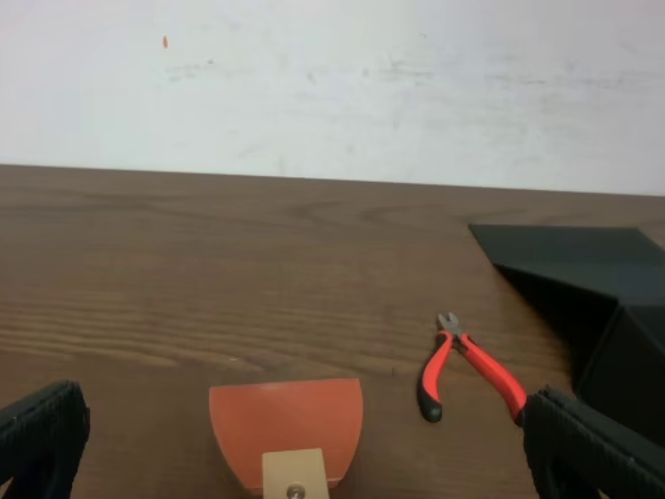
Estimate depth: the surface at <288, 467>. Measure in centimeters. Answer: About 23.9 centimeters.
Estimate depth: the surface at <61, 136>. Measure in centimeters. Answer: About 58.5 centimeters.
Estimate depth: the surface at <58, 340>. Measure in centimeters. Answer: About 33.1 centimeters.
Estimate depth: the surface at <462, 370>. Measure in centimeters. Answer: About 33.1 centimeters.
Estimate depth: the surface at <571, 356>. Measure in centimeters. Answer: About 35.2 centimeters.
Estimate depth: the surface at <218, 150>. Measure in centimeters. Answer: About 59.0 centimeters.
